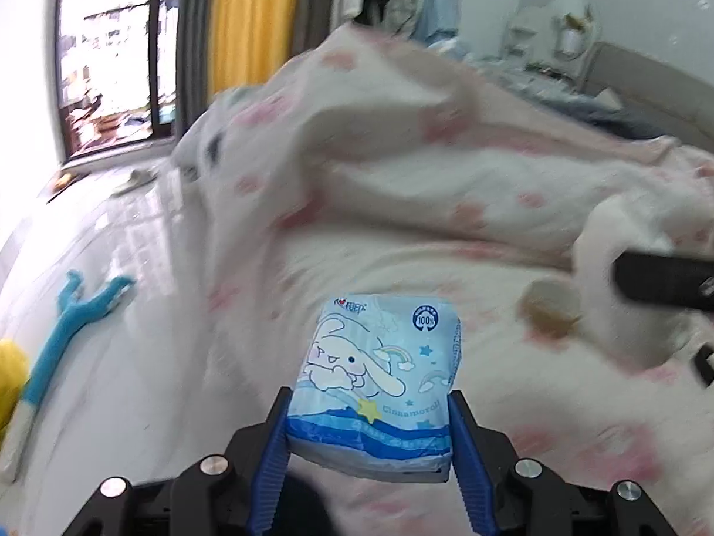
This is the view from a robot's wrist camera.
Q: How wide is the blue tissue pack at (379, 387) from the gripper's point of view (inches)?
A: Probably around 2.1 inches.
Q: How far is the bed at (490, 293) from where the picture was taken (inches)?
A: About 10.2 inches.
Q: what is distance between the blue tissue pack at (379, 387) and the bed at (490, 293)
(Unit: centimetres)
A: Somewhere around 17.1 centimetres.
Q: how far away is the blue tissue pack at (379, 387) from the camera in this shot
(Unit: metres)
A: Roughly 0.117 metres from the viewpoint.
